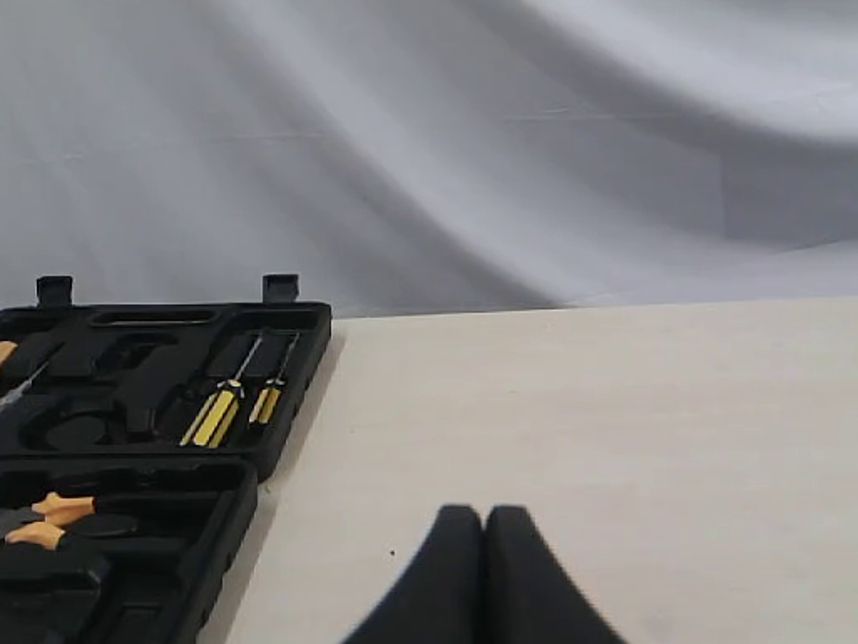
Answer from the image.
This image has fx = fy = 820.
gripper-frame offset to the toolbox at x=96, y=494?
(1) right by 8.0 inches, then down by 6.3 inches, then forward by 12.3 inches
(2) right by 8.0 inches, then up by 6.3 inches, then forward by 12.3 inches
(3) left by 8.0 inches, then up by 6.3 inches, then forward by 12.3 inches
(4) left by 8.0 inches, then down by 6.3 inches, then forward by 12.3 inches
(4)
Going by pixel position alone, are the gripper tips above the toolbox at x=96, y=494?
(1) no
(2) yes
(1)
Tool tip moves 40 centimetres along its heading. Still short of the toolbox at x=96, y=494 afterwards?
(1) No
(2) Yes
(1)
